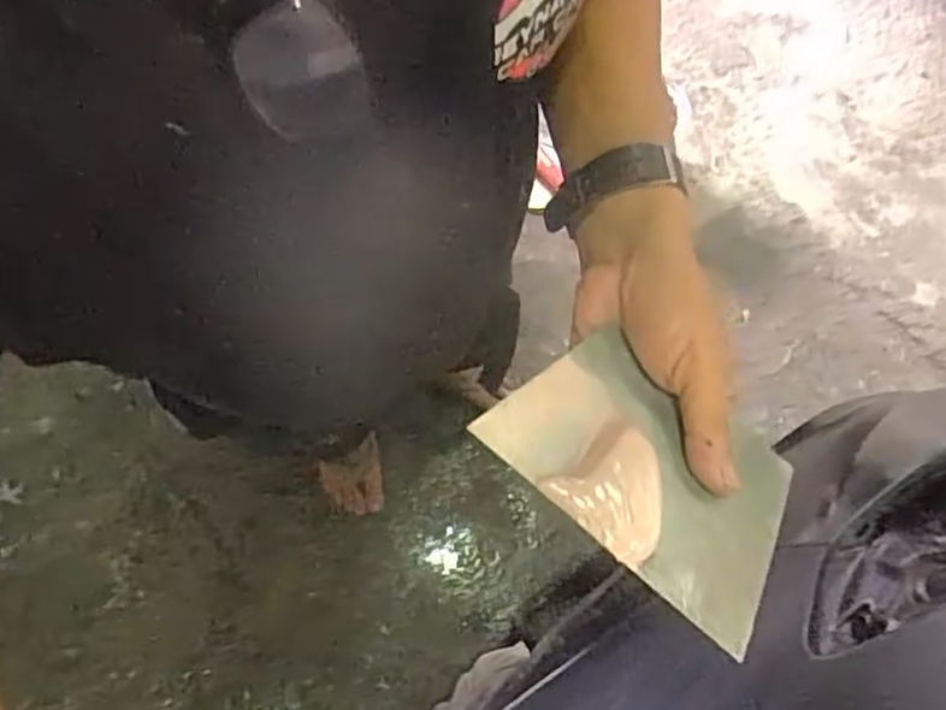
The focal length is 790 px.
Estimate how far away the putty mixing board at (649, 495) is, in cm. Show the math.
Opposite edges: (474, 419), (747, 648)
True span ≈ 16.2 cm
Span in pixels = √((747 - 474)² + (648 - 419)²) = 356 px
Depth = focal length × true span / span in pixels = 790 × 16.2 / 356 = 35.9 cm
